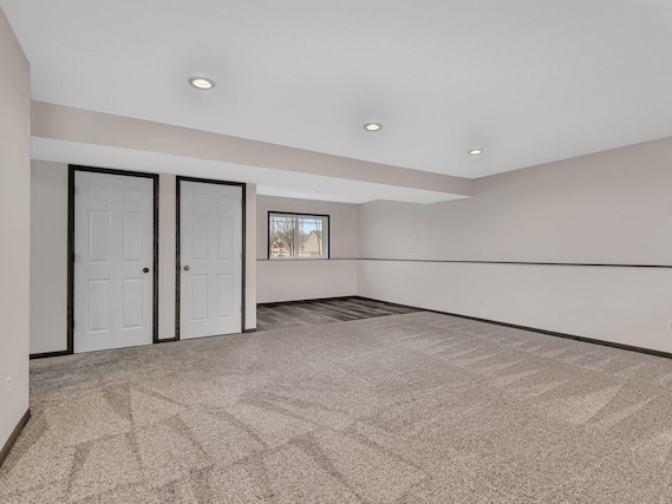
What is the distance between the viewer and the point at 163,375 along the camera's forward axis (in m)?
3.28

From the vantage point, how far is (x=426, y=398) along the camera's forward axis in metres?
2.68

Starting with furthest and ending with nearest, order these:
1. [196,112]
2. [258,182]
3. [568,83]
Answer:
[258,182]
[196,112]
[568,83]

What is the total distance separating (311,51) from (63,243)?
3536 millimetres

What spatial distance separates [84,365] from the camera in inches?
142

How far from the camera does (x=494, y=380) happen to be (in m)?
3.04

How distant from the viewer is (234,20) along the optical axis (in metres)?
1.95

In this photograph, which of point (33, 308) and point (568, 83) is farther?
point (33, 308)

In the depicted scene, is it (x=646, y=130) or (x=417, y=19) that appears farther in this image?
(x=646, y=130)

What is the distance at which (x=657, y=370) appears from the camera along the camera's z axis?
327cm

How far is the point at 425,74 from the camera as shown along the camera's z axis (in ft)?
8.17

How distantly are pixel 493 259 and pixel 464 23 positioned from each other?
455cm

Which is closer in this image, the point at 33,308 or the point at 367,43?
the point at 367,43

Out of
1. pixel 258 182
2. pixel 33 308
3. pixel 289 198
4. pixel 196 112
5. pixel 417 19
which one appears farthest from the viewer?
pixel 289 198

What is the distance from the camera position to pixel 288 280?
25.9 feet

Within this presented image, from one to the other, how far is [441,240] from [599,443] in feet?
16.4

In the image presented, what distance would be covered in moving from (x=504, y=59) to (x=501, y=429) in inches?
94.7

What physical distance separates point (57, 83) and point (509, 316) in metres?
5.89

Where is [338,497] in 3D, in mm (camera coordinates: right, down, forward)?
(13, 1128, 1602)

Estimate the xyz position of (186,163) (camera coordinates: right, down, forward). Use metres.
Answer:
(-1.65, -0.98, 3.92)

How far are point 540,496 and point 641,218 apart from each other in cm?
392

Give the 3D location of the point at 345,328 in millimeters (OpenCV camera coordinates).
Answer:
(149, 1152, 5233)

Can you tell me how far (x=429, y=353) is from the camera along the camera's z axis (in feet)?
12.8
